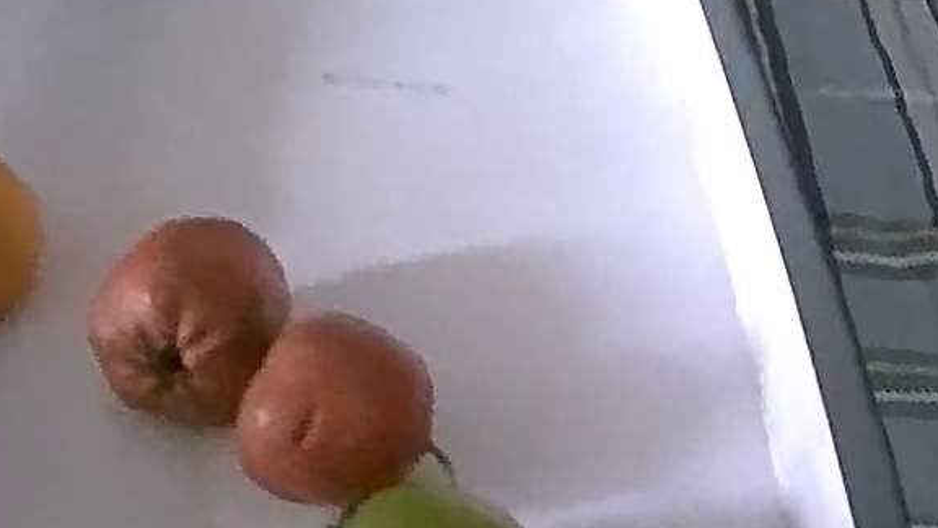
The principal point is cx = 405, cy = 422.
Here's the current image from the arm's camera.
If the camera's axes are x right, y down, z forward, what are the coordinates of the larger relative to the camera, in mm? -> (-42, 2, 194)
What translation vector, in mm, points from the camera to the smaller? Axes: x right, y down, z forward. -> (-17, 15, 181)
